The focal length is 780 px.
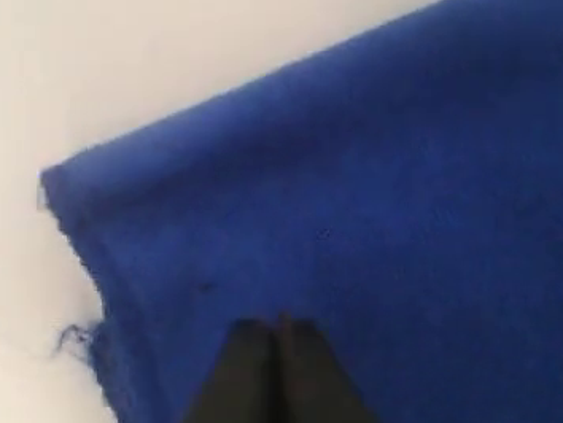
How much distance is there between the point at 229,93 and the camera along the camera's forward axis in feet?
0.56

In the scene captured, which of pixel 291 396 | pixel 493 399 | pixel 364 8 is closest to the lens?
pixel 291 396

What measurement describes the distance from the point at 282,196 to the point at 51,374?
65 millimetres

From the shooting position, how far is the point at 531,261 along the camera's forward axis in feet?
0.52

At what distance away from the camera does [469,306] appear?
15.8 cm

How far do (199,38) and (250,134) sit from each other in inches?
1.35

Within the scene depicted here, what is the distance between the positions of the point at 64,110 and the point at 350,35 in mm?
70

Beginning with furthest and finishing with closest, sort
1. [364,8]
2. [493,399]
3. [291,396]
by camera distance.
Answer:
[364,8], [493,399], [291,396]

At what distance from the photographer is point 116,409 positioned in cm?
16.8

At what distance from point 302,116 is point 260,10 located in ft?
0.12

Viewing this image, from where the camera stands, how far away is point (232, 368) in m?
0.10

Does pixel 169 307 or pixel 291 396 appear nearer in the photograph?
pixel 291 396

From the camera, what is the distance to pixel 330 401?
9.2 centimetres

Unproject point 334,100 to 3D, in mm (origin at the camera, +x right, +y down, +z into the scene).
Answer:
(11, -23, 163)

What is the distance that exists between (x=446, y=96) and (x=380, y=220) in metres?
0.03

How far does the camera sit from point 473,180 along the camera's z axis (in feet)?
0.53

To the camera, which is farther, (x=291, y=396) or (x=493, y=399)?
(x=493, y=399)

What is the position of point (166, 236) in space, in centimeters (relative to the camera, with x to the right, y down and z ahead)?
(-2.4, 0.5, 16.3)

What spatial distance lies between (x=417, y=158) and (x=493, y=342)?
0.129 ft

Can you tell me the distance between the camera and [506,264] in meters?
0.16

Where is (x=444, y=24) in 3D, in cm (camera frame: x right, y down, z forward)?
(3.4, -3.9, 16.4)

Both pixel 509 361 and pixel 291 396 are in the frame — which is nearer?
pixel 291 396

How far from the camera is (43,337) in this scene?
174 mm
